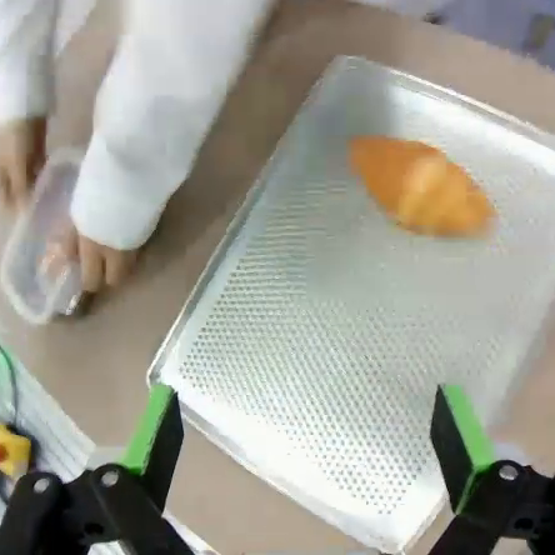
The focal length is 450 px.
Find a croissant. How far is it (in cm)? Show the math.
Location: (429, 195)
Opposite edges: (392, 215), (443, 154)
Apparent size = √((443 - 392)² + (215 - 154)²) = 80 px
True size ≈ 6.9 cm
Distance from the camera = focal length · true size / apparent size = 450 · 6.9 / 80 = 38.8 cm
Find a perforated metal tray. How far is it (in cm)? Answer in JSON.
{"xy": [324, 324], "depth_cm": 41.1}
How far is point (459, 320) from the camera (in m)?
0.373
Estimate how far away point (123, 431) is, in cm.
45.7
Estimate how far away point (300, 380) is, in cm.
40.6
